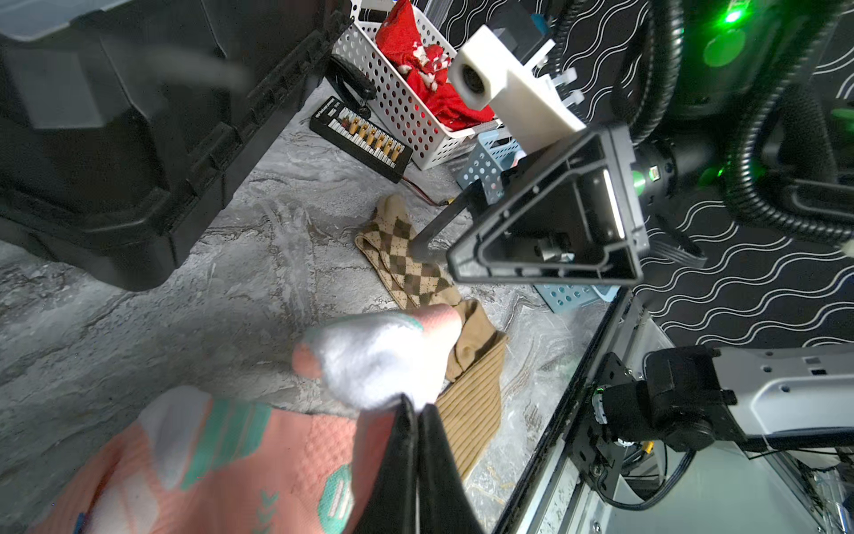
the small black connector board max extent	14.1 centimetres.
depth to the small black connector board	42.5 centimetres.
